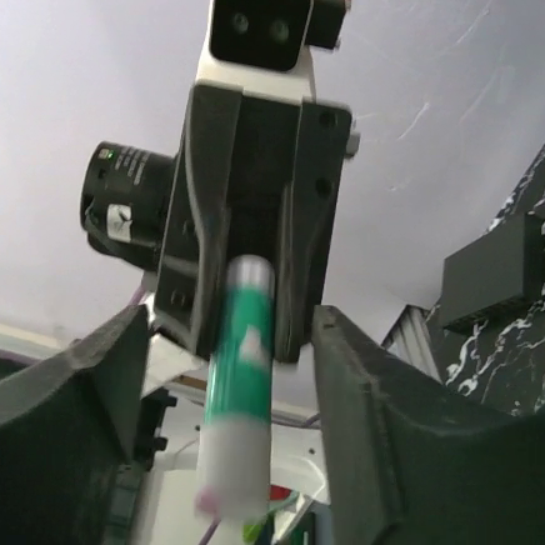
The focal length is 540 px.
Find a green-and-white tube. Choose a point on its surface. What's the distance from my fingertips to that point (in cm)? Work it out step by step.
Where the fingertips would meet: at (228, 314), depth: about 14.9 cm
Green-and-white tube: at (235, 431), depth: about 13.8 cm
Forward = object depth - fingertip depth = 13.8 - 14.9 = -1.1 cm
Right of the fingertips: about 0.2 cm
Down from the fingertips: about 2.9 cm
Total distance = sqrt(forward^2 + right^2 + down^2) = sqrt((-1.1)^2 + 0.2^2 + 2.9^2) = 3.1 cm
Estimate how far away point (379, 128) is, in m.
0.695
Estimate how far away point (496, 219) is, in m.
0.706
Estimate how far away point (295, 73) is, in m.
0.255
